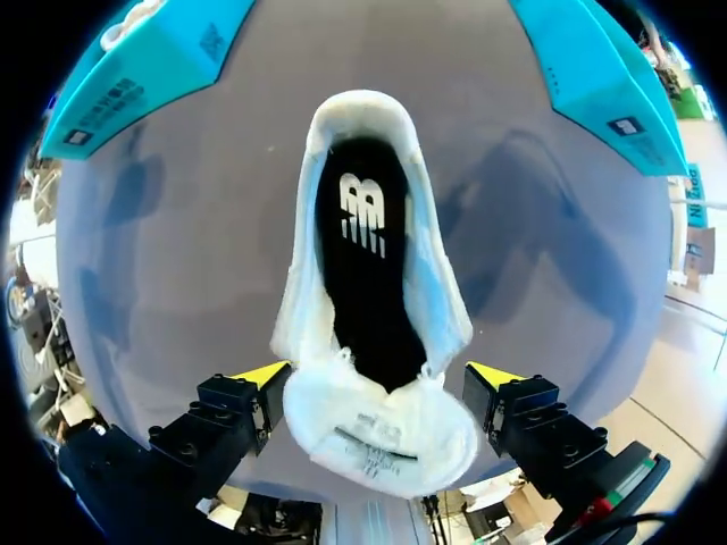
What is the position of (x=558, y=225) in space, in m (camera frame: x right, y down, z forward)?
(0.213, -0.064, 0.222)

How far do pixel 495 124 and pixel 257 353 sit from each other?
13.60 inches

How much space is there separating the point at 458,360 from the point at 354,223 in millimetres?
184

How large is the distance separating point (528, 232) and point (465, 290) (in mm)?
99

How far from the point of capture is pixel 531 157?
0.202 meters

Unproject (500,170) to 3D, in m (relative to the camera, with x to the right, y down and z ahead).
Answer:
(0.122, -0.110, 0.202)

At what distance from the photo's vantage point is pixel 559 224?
222mm

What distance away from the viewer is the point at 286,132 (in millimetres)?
175

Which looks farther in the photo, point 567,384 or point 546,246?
point 567,384

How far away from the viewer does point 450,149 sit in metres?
0.194

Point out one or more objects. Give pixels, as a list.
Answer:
- pulled-back tongue [379,437]
- dark insole [364,273]

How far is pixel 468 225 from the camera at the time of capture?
0.211 m

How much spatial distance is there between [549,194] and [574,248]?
0.081 meters

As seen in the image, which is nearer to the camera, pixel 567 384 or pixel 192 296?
pixel 192 296

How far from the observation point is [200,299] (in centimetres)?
19.7

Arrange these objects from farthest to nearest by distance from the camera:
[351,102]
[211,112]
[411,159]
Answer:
[211,112], [411,159], [351,102]

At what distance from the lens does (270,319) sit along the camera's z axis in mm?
209

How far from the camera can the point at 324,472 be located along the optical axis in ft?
0.858
